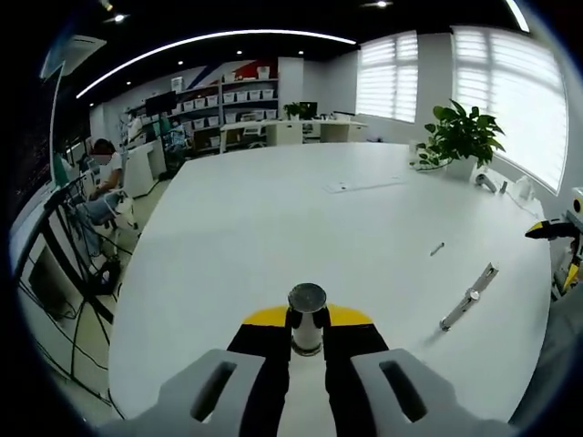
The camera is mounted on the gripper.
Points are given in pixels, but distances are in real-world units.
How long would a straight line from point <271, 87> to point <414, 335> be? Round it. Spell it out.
five hundred thirty-nine centimetres
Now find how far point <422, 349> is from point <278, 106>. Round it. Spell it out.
five hundred thirty-one centimetres
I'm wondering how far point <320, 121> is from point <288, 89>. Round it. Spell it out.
two hundred thirty-five centimetres
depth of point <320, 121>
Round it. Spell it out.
two hundred ninety-one centimetres
